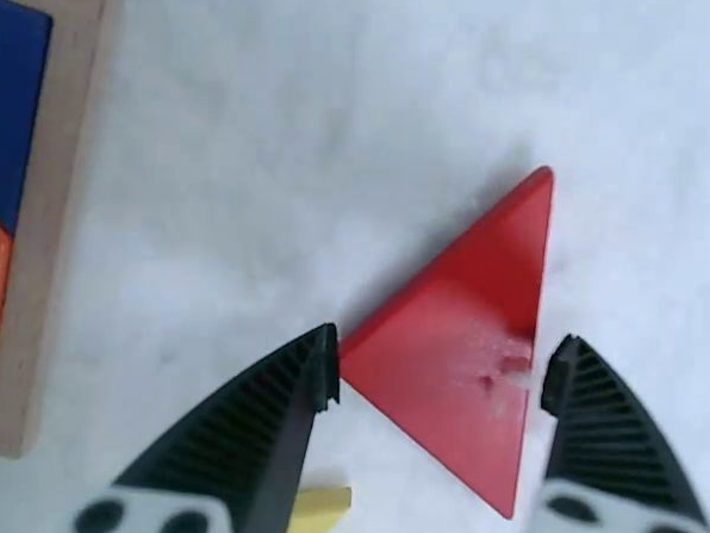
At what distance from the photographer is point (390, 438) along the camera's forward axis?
142 millimetres

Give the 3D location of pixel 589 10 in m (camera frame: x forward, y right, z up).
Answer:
(0.105, 0.046, 0.051)

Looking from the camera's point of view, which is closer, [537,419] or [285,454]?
[285,454]

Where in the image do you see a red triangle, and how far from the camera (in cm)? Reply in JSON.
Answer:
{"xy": [465, 332], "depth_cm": 12.1}

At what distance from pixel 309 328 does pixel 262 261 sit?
2.0cm

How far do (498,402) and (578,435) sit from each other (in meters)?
0.039

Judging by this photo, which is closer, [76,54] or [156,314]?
[76,54]

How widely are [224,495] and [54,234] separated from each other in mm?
73

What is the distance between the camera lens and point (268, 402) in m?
0.099

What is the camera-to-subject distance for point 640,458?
8.3cm

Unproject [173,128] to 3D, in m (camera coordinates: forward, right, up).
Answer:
(0.116, -0.039, 0.030)

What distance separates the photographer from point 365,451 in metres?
0.143

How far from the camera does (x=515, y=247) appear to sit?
0.114 metres

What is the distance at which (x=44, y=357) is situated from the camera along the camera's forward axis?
134 millimetres

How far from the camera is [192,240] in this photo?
0.408 feet

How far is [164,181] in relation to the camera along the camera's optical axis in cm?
12.0
